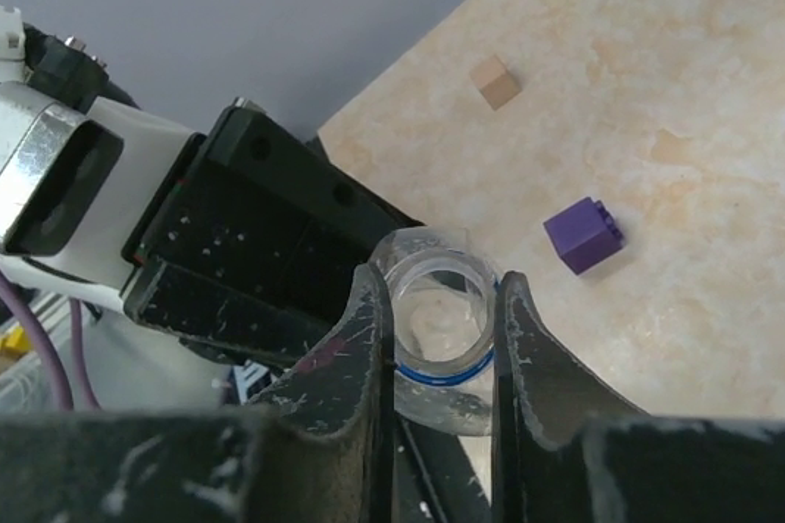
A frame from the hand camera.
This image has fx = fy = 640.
If a marble started at the purple cube at (587,237) and rolled straight toward the right edge of the photo, would it cross the photo's centre line?
no
Suppose the photo is turned upside down. Does the purple cube at (587,237) end up nearer the top than the wooden cube at (496,83)?
yes
